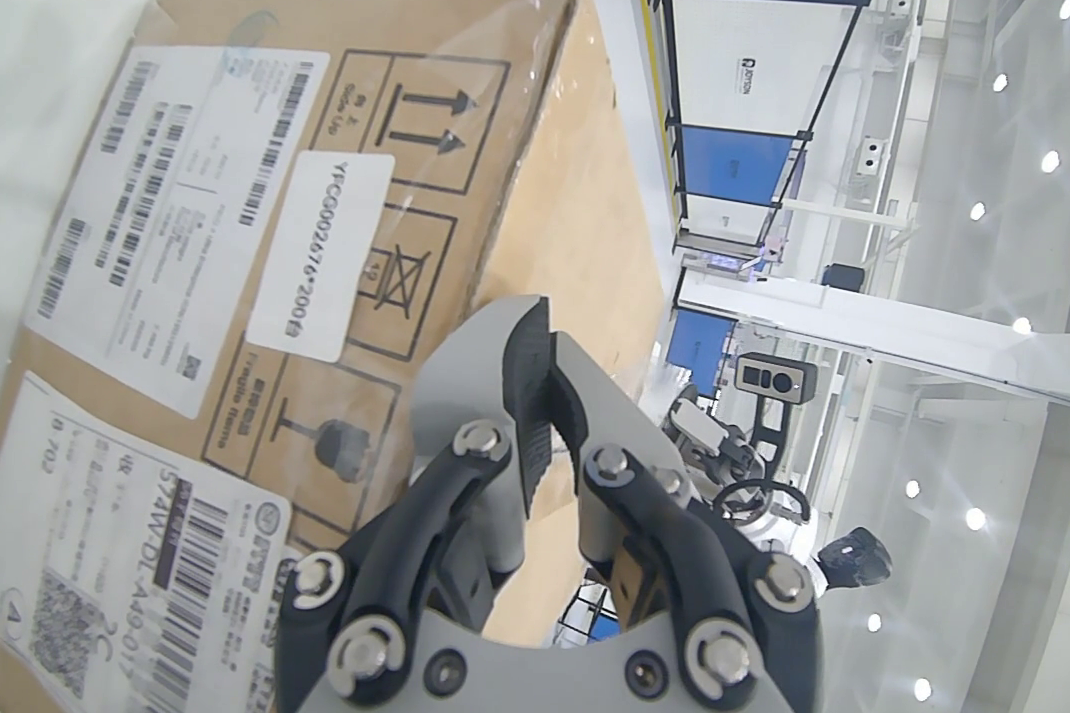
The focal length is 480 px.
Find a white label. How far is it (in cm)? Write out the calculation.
Location: (189, 151)
Endpoints: (107, 372), (227, 49)
Size in pixels = sqrt((227 - 107)^2 + (372 - 49)^2) = 345 px
Physical size: about 9.7 cm
Distance from the camera = focal length * physical size / size in pixels = 480 * 9.7 / 345 = 13.5 cm
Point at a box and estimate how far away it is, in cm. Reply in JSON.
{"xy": [309, 177], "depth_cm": 11.6}
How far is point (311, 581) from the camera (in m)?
0.07
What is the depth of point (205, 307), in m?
0.12
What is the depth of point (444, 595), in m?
0.07
